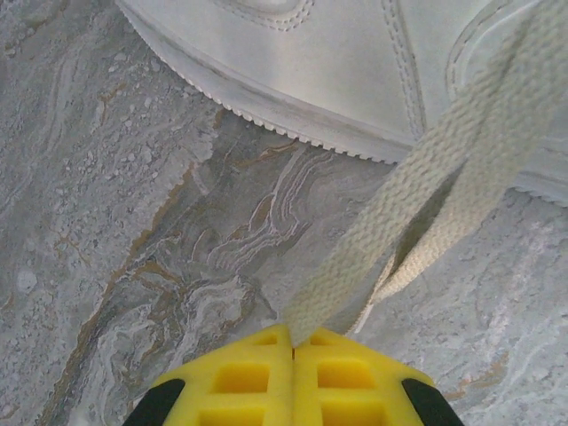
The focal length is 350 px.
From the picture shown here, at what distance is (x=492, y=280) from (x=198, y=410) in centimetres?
11.8

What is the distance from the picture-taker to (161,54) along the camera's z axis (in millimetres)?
135

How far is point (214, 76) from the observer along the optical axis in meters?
0.12

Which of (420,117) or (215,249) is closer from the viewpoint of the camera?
(420,117)

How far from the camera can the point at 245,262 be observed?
0.14 m

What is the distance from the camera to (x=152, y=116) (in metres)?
0.15

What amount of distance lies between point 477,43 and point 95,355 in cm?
18.0

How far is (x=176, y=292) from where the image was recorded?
14.8cm

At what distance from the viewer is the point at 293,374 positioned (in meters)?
0.07

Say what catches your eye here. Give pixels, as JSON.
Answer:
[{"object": "flat white woven lace", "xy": [417, 204]}]

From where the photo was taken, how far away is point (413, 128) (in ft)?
0.32

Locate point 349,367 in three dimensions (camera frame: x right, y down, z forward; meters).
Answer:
(0.012, 0.032, 0.071)

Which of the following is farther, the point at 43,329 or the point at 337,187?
the point at 43,329

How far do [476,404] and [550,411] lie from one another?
2.6cm

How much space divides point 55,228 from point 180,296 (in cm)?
6.7

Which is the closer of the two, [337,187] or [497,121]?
[497,121]

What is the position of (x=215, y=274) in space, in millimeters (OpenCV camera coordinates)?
(-31, 26, 146)

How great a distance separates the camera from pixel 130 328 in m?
0.15
